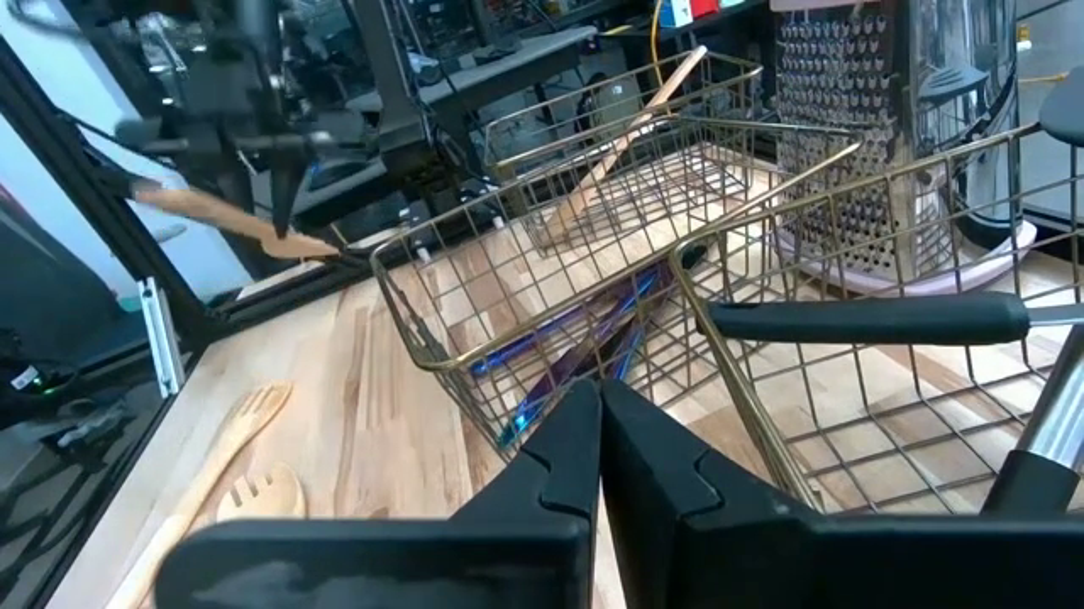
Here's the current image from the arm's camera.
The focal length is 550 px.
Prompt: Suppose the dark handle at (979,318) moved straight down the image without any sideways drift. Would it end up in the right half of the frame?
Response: Yes.

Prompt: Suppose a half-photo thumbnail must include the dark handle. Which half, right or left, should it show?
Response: Right.

